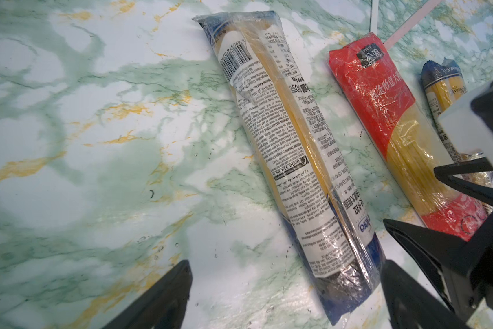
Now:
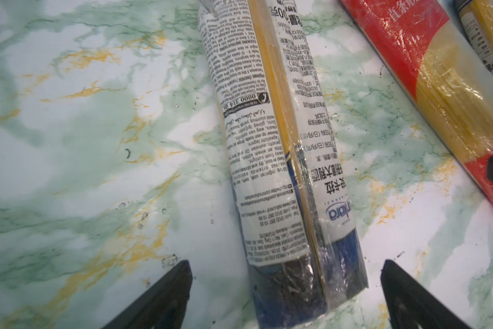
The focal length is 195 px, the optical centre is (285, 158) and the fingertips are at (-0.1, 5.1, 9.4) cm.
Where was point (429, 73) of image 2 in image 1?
[397, 142]
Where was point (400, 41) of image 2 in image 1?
[377, 115]
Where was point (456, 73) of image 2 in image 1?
[417, 144]
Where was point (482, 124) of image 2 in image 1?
[435, 186]
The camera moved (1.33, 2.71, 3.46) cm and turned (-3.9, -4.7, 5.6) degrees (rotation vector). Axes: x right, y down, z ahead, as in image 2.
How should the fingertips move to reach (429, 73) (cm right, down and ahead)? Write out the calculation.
Match in image 1: (397, 142)
Lens distortion: small, but non-square pixels can throw off triangulation
Estimated depth ~ 17.6 cm
Right of the camera ~ 13.0 cm
Down from the camera ~ -7.1 cm
Offset = (right, down, depth) - fingertips = (13.0, -7.1, 17.6) - (-0.1, 5.1, 9.4) = (13.1, -12.2, 8.2) cm
Between the fingers? no
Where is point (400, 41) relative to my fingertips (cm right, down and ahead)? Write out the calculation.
Match in image 1: (377, 115)
Lens distortion: small, but non-square pixels can throw off triangulation
Estimated depth ~ 17.6 cm
Right of the camera ~ 10.4 cm
Down from the camera ~ -9.8 cm
Offset = (right, down, depth) - fingertips = (10.4, -9.8, 17.6) - (-0.1, 5.1, 9.4) = (10.5, -14.9, 8.2) cm
Between the fingers? no
